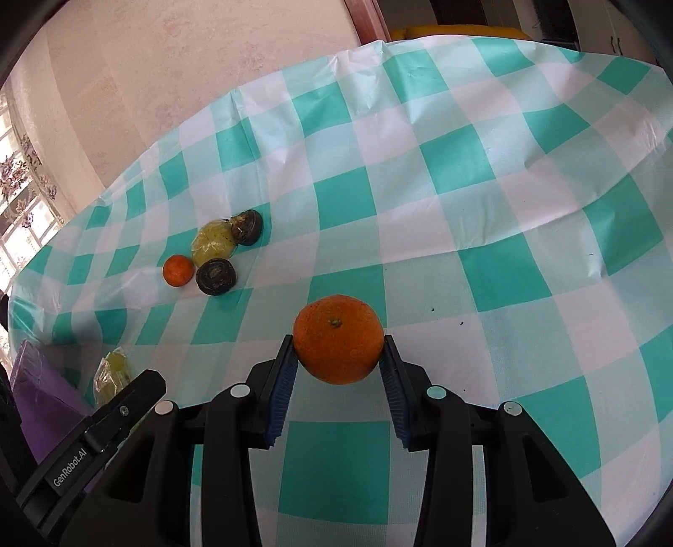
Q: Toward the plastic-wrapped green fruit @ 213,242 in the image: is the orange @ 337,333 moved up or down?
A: up
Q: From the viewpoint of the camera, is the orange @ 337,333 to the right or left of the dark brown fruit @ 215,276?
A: right
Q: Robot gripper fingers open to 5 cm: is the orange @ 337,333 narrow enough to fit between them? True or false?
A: true
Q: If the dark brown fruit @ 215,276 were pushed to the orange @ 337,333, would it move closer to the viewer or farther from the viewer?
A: closer
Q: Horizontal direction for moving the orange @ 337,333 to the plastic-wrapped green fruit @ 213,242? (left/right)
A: left
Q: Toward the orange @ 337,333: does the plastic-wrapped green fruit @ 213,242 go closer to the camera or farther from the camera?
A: closer
